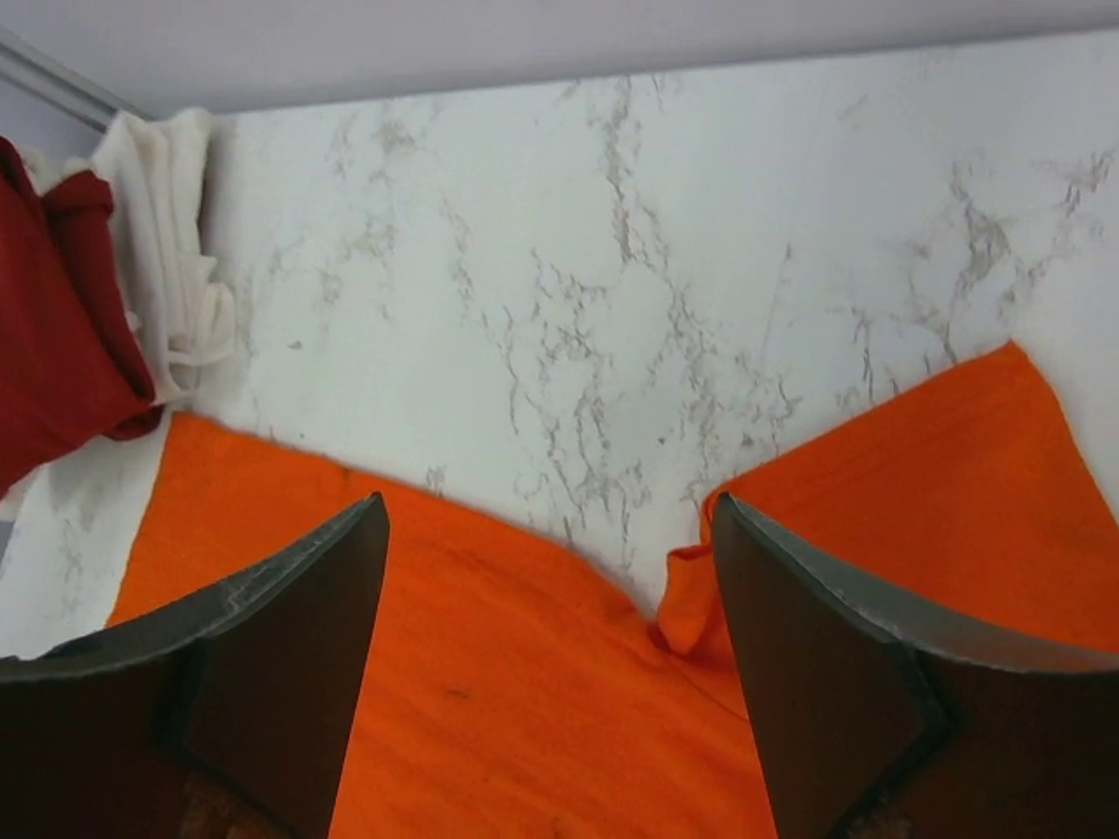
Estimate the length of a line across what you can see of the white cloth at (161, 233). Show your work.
True size ≈ 20.8 cm
Opposite edges: (148, 121), (181, 401)
Apparent size = sqrt((181 - 148)^2 + (401 - 121)^2) = 282 px
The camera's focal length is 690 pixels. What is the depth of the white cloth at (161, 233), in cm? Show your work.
Depth = focal length * true size / apparent size = 690 * 20.8 / 282 = 50.9 cm
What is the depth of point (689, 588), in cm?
26.3
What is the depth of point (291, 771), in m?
0.097
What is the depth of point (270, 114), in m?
0.505
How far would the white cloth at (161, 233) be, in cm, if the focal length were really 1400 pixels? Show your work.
Depth = focal length * true size / apparent size = 1400 * 20.8 / 282 = 103.3 cm
